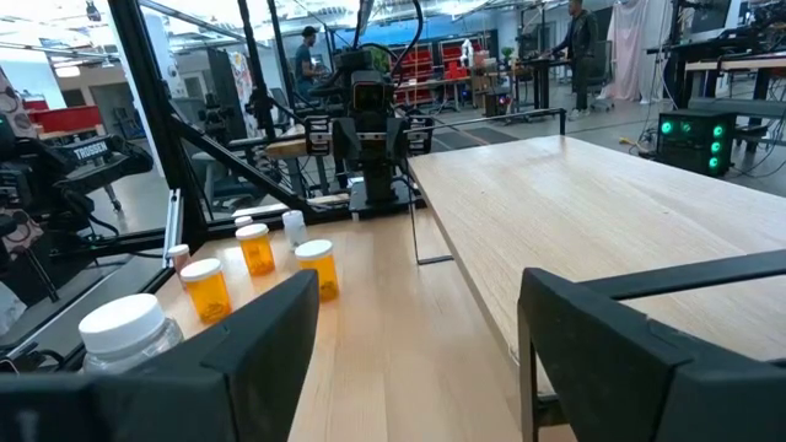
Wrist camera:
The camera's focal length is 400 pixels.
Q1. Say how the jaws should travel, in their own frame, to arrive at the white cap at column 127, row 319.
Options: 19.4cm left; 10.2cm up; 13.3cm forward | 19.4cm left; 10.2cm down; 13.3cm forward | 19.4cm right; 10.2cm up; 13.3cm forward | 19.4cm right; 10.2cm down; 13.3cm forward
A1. 19.4cm left; 10.2cm down; 13.3cm forward

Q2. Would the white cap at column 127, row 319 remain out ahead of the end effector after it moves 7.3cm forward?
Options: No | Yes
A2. Yes

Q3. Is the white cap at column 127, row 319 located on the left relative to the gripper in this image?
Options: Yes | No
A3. Yes

